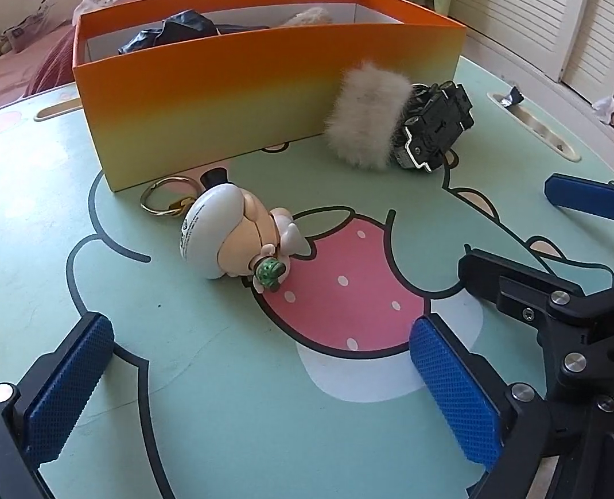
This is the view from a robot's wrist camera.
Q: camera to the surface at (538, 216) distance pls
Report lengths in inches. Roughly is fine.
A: Approximately 7 inches.
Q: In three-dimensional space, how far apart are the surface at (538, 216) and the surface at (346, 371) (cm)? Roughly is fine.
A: Approximately 16 centimetres.
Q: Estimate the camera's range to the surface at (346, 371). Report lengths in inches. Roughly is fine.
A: Approximately 5 inches.
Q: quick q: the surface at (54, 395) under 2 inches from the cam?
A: Nope.
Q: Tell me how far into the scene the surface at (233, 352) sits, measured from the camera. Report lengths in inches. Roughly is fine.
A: Approximately 5 inches.
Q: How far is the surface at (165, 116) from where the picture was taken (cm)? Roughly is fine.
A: Approximately 14 centimetres.
